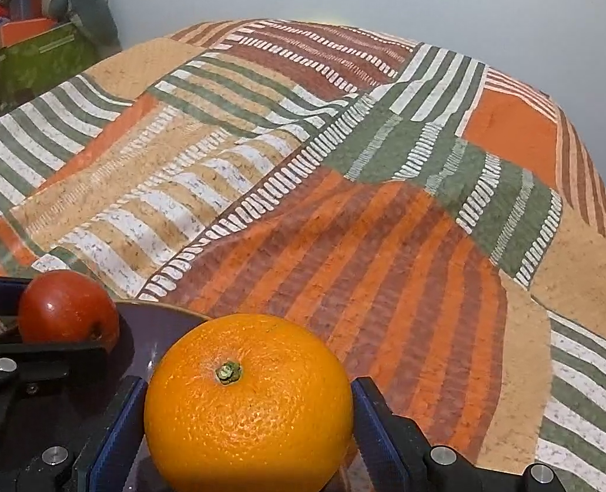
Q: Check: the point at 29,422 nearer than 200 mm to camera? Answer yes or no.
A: Yes
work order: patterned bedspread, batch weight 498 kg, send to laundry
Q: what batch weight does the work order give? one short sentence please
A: the work order gives a batch weight of 498 kg.
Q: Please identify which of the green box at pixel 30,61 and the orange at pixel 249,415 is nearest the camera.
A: The orange
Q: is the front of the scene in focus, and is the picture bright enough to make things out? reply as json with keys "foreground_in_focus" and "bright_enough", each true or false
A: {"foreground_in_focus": true, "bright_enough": true}
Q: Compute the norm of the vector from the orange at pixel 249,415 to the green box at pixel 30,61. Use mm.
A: 1470 mm
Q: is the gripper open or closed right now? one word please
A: open
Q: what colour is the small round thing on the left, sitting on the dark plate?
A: red
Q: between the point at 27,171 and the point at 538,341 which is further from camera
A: The point at 27,171
